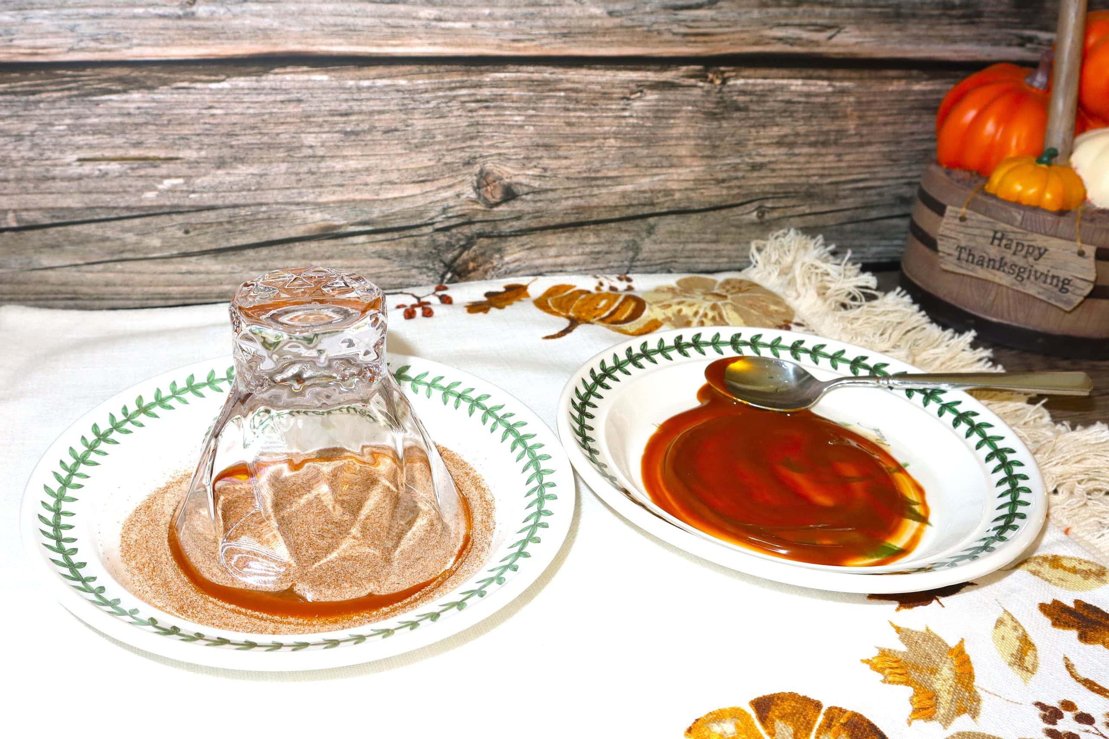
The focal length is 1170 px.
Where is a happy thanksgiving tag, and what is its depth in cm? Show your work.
Location: (1016, 258)
Edges: (938, 233), (1092, 282)
Span in pixels = sqrt((1092 - 938)**2 + (282 - 233)**2) = 162 px
True span ~ 7.8 cm
Distance from the camera = focal length * true span / span in pixels = 1170 * 7.8 / 162 = 56.3 cm
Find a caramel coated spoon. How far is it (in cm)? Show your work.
Location: (809, 390)
Edges: (709, 380), (1091, 383)
Span in pixels = sqrt((1091 - 709)**2 + (383 - 380)**2) = 382 px
True span ~ 16.5 cm
Distance from the camera = focal length * true span / span in pixels = 1170 * 16.5 / 382 = 50.5 cm
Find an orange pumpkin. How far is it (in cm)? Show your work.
Location: (997, 116)
Edges: (936, 146), (1047, 93)
Span in pixels = sqrt((1047 - 936)**2 + (146 - 93)**2) = 123 px
True span ~ 6.1 cm
Distance from the camera = focal length * true span / span in pixels = 1170 * 6.1 / 123 = 58.0 cm
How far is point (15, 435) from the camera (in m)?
0.477
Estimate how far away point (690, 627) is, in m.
0.411
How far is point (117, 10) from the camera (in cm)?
53.2
